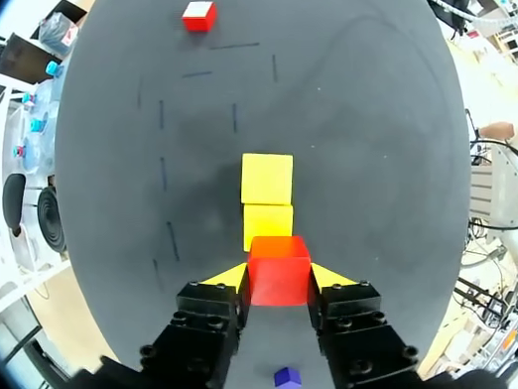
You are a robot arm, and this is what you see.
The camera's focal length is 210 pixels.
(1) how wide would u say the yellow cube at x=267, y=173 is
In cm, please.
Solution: 2.9 cm
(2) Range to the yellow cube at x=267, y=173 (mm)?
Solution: 125 mm
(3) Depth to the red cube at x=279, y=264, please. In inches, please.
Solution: 3.8 in
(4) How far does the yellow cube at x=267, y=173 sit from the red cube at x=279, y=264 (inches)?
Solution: 2.1 in
